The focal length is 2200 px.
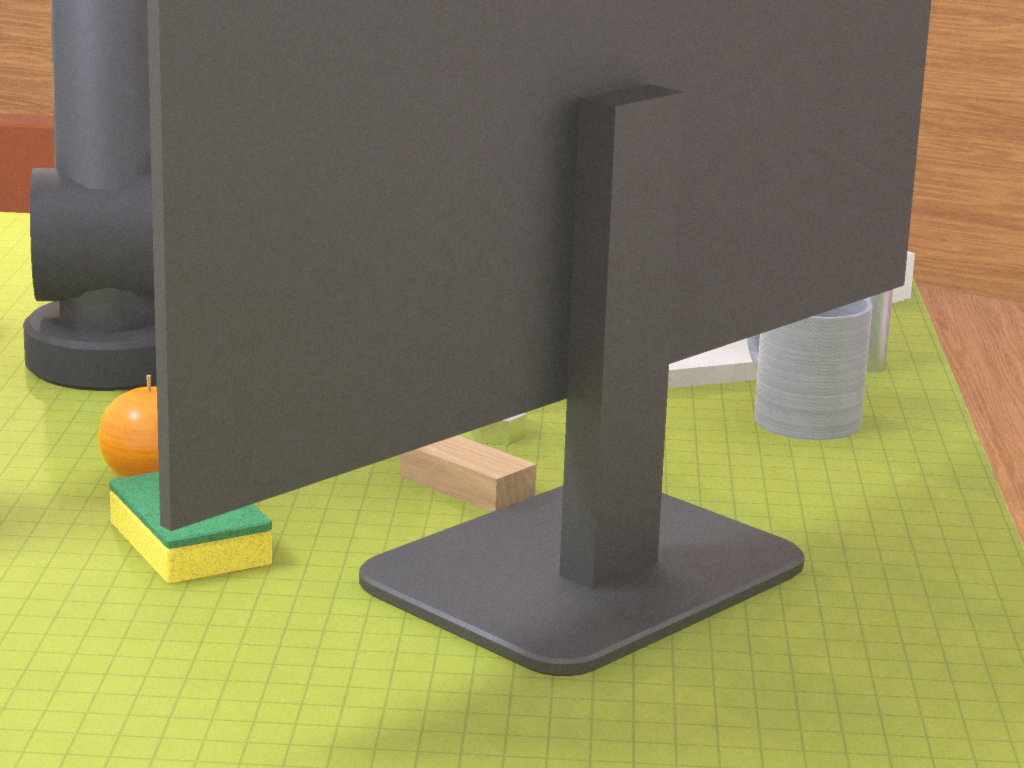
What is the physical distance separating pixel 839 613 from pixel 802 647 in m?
0.050

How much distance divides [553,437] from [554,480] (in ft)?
0.246

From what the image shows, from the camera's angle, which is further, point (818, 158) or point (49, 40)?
point (49, 40)

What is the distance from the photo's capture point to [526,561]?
1242 millimetres

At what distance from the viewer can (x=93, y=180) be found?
1.496m

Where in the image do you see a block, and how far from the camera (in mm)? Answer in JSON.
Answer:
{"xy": [471, 472], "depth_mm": 1336}

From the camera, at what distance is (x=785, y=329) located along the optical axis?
4.750 ft

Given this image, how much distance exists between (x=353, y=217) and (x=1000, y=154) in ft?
12.657

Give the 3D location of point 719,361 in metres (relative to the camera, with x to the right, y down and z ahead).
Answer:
(0.148, -0.016, 1.568)

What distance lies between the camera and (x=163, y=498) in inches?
39.66

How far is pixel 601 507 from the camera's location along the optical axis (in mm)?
1196

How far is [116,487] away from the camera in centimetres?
127.9

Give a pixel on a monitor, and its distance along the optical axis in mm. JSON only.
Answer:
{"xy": [511, 266], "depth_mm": 1132}

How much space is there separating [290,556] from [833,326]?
40.4cm

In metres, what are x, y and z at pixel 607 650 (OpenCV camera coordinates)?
(0.050, 0.138, 1.142)

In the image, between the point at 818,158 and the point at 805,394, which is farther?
the point at 805,394

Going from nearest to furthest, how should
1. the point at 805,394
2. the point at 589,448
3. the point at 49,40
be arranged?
the point at 589,448
the point at 805,394
the point at 49,40

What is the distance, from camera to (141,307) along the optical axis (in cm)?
152.6

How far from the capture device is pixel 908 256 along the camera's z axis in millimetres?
1753
